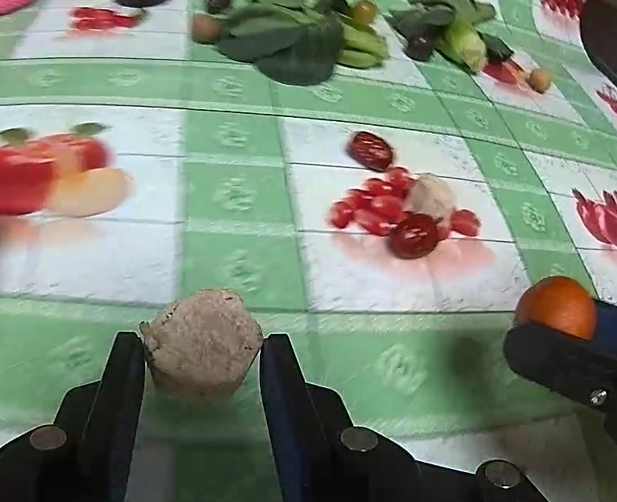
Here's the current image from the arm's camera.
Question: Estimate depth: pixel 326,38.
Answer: 328 millimetres

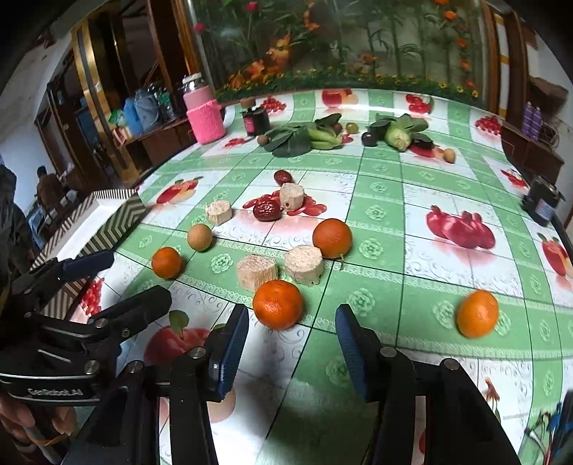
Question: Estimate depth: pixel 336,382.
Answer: 114 millimetres

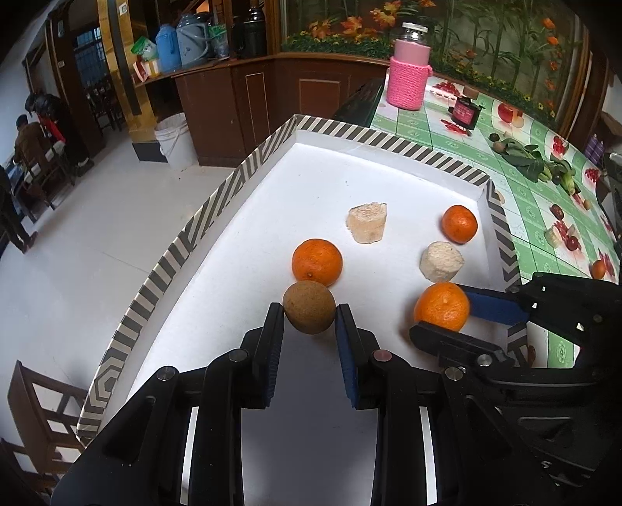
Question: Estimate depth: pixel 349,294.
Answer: 152 millimetres

